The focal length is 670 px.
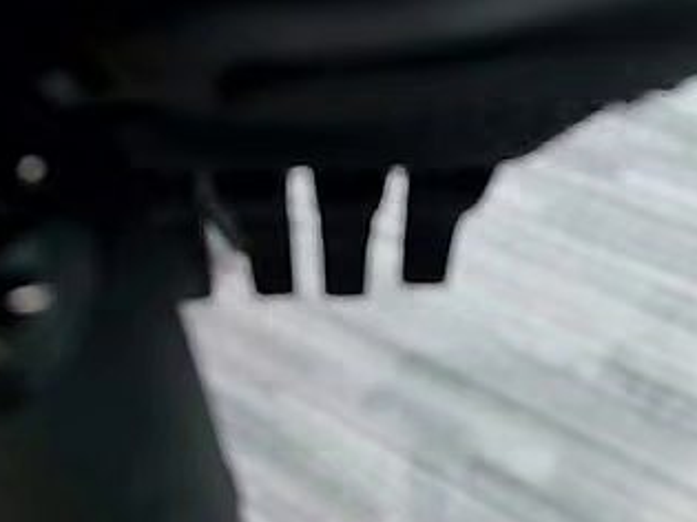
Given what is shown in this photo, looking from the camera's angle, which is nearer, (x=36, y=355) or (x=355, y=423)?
(x=36, y=355)

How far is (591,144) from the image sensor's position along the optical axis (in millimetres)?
663

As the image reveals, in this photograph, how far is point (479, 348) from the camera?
1.992 feet

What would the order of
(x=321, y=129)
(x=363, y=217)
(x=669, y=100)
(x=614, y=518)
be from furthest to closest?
(x=669, y=100) → (x=614, y=518) → (x=363, y=217) → (x=321, y=129)

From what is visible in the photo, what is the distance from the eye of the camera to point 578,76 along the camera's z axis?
0.06 meters

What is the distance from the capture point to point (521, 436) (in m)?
0.57

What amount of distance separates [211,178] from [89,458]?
4.1cm

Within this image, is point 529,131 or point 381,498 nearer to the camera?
point 529,131

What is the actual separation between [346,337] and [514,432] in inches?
7.03

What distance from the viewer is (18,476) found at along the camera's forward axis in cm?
7.7

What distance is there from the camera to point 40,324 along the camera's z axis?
74 mm

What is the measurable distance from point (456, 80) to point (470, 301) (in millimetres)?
578

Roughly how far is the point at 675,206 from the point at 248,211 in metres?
0.60

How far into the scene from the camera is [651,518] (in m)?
0.52

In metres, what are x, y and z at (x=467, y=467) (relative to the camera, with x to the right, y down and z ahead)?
(0.103, 0.178, 0.568)

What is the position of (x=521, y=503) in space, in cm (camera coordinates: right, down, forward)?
(14.4, 20.1, 54.6)

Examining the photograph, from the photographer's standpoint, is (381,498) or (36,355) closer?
(36,355)

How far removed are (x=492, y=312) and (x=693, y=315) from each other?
0.17 m

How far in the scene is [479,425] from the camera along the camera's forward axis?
579 millimetres

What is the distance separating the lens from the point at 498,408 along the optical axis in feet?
1.91

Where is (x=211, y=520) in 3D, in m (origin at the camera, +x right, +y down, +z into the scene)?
(-0.022, 0.041, 0.103)

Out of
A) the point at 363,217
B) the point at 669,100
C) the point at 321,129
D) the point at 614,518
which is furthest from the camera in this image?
the point at 669,100

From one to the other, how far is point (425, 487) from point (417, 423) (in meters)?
0.06
